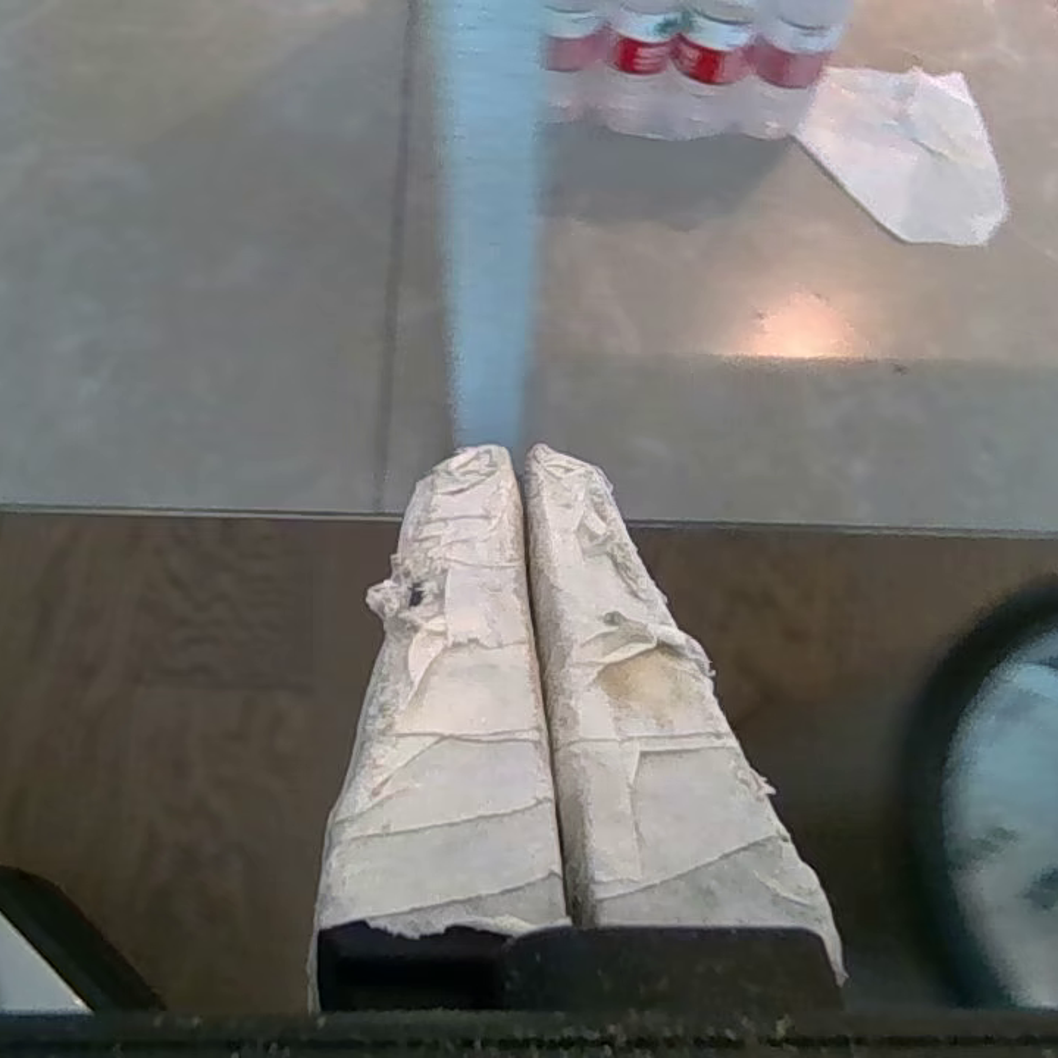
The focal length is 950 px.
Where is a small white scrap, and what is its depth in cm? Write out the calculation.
Pixel: (891, 130)
Edges: (813, 156), (995, 156)
Size in the image = 995 - 813 = 182 px
Real size ~ 16.2 cm
Distance = focal length * real size / size in the image = 950 * 16.2 / 182 = 84.6 cm
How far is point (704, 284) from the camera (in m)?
0.785
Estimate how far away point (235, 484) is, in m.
0.731
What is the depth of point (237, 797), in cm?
65.0
